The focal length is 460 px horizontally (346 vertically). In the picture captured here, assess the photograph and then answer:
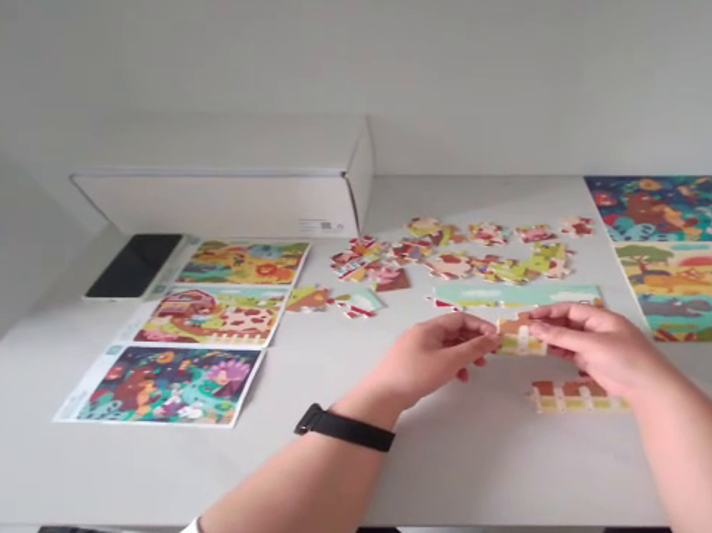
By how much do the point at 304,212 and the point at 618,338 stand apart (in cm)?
54.3

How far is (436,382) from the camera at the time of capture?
389 millimetres

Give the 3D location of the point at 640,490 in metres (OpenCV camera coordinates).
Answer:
(0.246, 0.257, 0.332)

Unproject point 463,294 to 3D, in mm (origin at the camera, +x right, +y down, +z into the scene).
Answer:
(138, 47, 583)

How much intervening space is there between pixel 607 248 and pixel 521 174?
0.852ft

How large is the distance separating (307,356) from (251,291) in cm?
16.2

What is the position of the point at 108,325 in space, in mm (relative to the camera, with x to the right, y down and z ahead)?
(-291, 101, 612)

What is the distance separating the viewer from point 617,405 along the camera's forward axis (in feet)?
1.347

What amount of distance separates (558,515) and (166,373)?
1.448 ft

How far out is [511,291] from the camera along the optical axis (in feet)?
1.876

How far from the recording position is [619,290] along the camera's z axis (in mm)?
549

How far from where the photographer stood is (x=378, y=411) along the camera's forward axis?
0.377m

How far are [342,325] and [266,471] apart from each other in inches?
10.25

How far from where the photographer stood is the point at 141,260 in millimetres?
799

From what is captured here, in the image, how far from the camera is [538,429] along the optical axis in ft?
1.327

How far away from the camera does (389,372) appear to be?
1.276 feet

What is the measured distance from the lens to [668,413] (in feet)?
1.036

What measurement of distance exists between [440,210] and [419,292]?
230 millimetres
